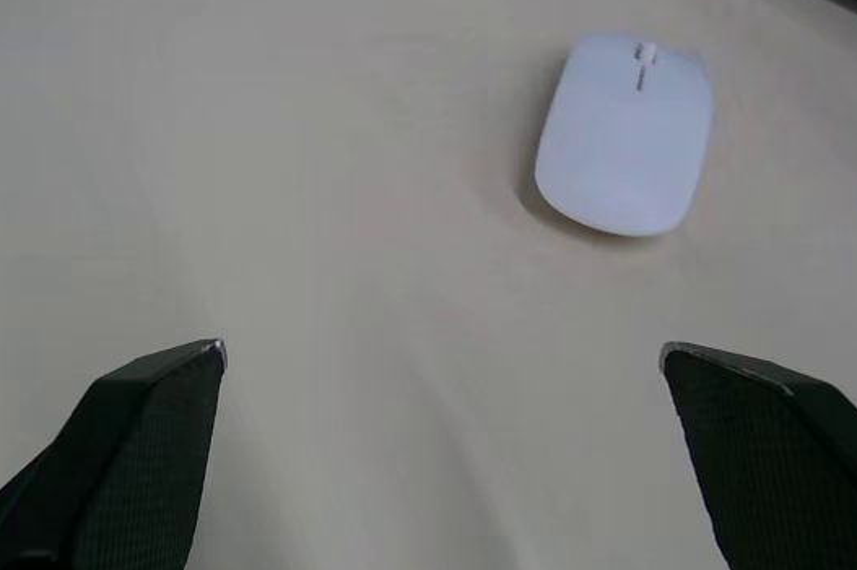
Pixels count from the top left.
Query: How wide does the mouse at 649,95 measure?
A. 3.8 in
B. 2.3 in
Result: B. 2.3 in
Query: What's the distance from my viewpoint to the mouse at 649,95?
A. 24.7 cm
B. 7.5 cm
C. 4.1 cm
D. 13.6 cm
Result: A. 24.7 cm
